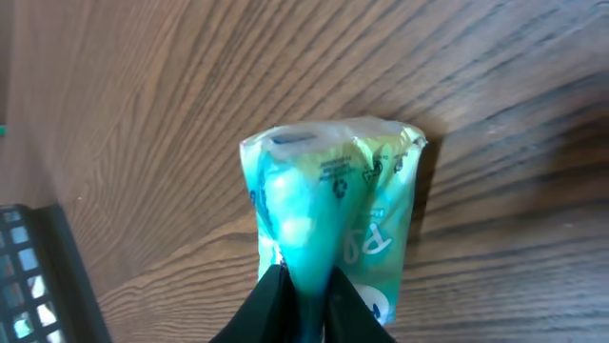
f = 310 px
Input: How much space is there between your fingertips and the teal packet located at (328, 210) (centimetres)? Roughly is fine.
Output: roughly 3 cm
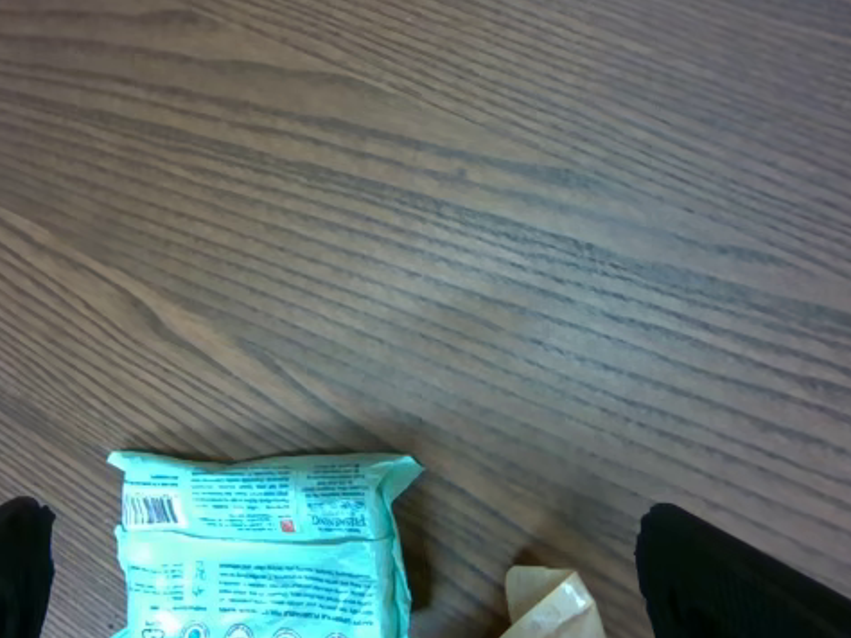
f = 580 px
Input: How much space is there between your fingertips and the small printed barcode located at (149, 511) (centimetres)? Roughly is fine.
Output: roughly 16 cm
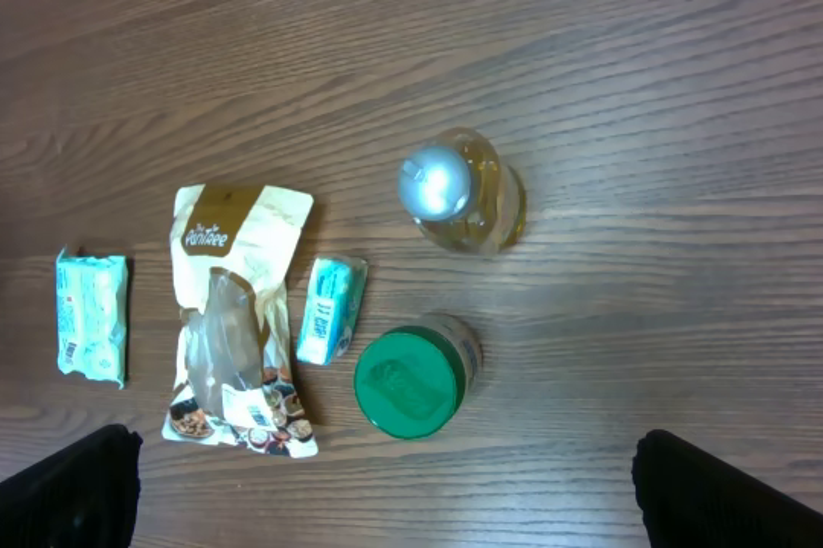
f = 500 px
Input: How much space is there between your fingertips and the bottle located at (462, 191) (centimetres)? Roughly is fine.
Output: roughly 13 cm
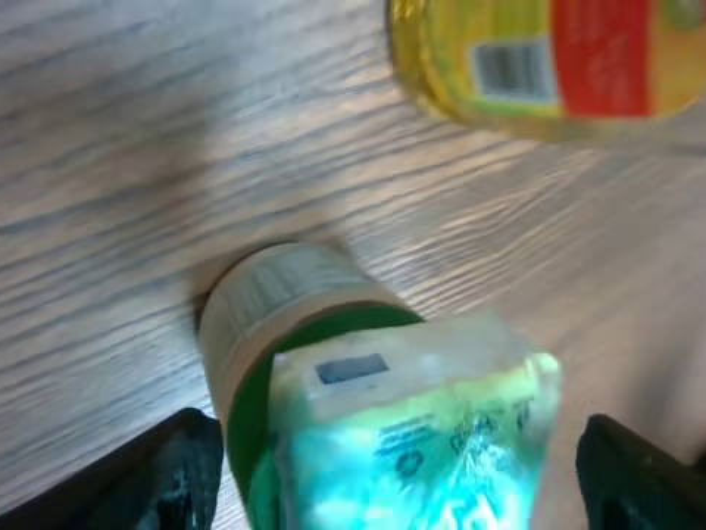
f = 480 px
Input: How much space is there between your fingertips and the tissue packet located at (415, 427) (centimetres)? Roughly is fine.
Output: roughly 2 cm
